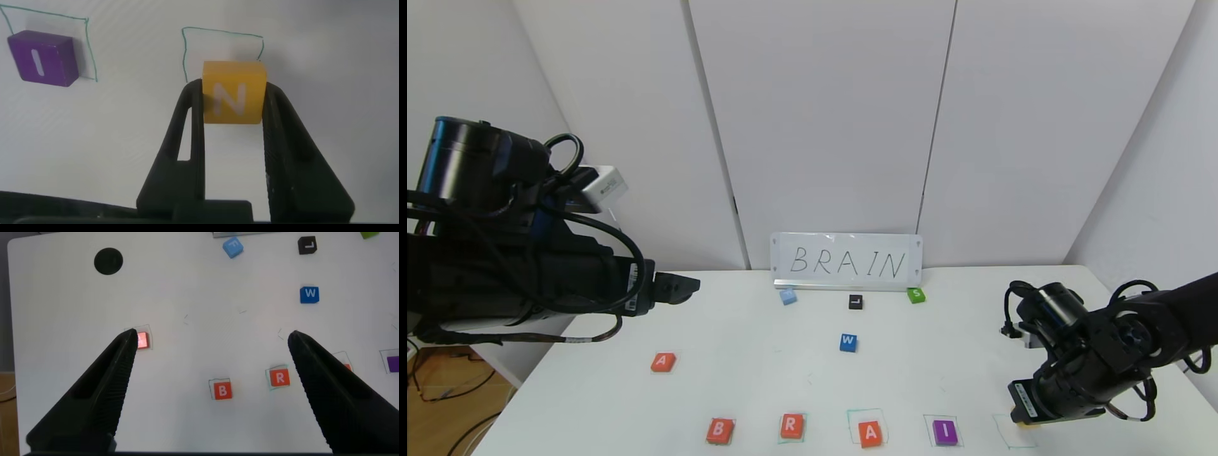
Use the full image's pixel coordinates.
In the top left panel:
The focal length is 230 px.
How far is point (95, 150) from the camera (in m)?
0.201
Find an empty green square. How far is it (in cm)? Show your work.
Position in the image: (222, 37)
Edge pixels: (184, 54), (260, 54)
Size in the image = 260 − 184 = 76 px
True size ≈ 4.8 cm
Distance from the camera = focal length × true size / size in the image = 230 × 4.8 / 76 = 14.5 cm
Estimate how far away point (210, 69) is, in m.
0.110
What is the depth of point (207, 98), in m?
0.113
